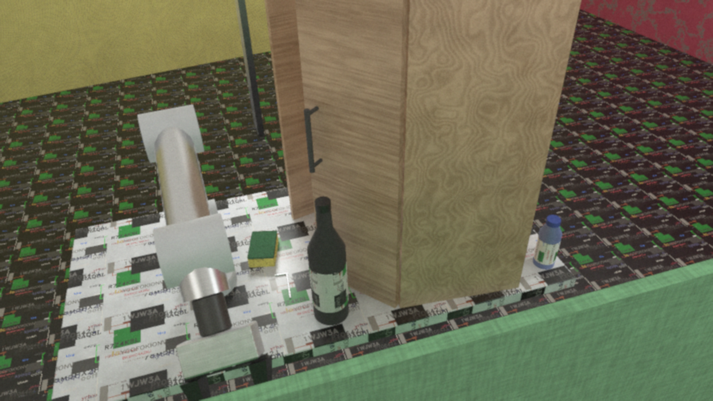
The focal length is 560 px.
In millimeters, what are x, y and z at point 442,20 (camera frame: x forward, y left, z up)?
(830, -129, 269)

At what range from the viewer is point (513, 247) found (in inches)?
45.67

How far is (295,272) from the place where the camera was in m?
1.297

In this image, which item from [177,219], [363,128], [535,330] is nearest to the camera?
[535,330]

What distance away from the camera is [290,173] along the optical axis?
4.458 ft

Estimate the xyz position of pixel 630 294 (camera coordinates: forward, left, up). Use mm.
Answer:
(653, -322, -111)

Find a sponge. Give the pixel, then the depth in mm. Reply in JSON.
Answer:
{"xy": [262, 249], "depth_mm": 1314}

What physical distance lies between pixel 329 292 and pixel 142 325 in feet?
1.372

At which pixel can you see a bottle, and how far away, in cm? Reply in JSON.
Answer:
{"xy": [547, 243], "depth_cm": 123.8}

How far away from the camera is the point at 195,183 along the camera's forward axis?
35.30 inches

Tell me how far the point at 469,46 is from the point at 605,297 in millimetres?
429

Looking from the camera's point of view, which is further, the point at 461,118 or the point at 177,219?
the point at 461,118

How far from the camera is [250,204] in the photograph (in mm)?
1507

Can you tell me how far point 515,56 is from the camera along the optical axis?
35.10 inches

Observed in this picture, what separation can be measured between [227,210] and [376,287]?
1.686ft

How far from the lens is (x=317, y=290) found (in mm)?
1116

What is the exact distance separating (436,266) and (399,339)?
1.145 m

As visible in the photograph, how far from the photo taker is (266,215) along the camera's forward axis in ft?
4.821

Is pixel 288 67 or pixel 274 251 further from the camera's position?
pixel 274 251
